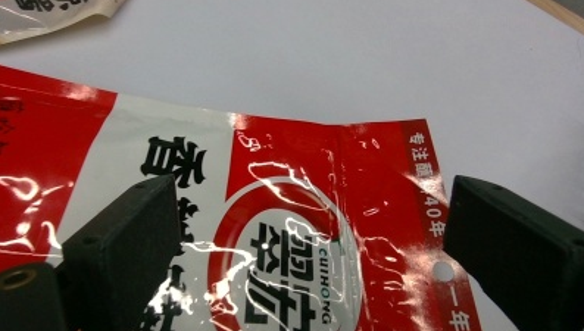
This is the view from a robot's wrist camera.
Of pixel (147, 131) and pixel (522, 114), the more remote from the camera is pixel (522, 114).
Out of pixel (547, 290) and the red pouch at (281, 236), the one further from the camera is the red pouch at (281, 236).
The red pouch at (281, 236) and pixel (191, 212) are 0.04m apart.
